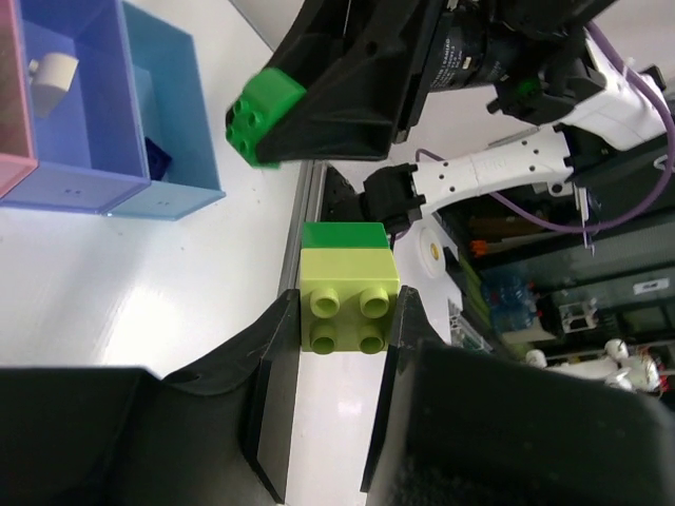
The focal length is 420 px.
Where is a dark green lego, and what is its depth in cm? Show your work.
Pixel: (270, 94)
Opposite edges: (246, 159), (280, 70)
Size in the image = √((280 − 246)² + (159 − 70)²) = 95 px
Physical size ≈ 5.3 cm
Distance from the camera = focal length × physical size ÷ size in the image = 420 × 5.3 ÷ 95 = 23.4 cm
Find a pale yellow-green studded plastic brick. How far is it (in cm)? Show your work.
Pixel: (350, 287)
Opposite edges: (350, 249), (350, 350)
Size in the image = 350 − 249 = 101 px
Physical size ≈ 3.5 cm
Distance from the camera = focal length × physical size ÷ size in the image = 420 × 3.5 ÷ 101 = 14.6 cm
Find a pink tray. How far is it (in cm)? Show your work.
Pixel: (17, 155)
Opposite edges: (18, 24), (18, 182)
Size in the image = 182 − 24 = 158 px
Physical size ≈ 10.2 cm
Distance from the camera = focal length × physical size ÷ size in the image = 420 × 10.2 ÷ 158 = 27.1 cm
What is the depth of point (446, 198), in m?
0.550
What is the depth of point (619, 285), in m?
4.180
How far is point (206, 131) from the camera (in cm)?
38.2
